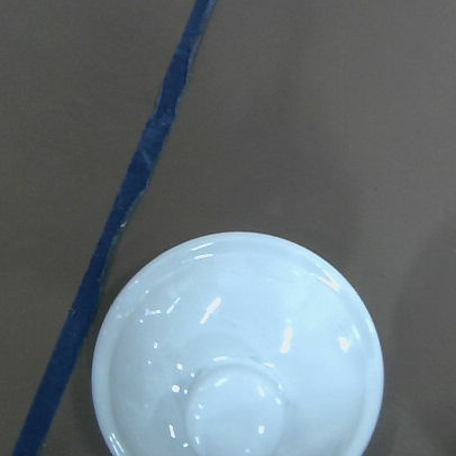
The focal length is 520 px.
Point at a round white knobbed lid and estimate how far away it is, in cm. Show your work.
Position in the image: (237, 348)
Opposite edges: (97, 344), (379, 344)
Size in the image = 379 - 97 = 282 px
Real size ≈ 10.1 cm
Depth = focal length × real size / size in the image = 520 × 10.1 / 282 = 18.6 cm
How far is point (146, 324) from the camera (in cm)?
18.4
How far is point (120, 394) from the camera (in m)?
0.181
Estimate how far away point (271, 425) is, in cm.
16.5
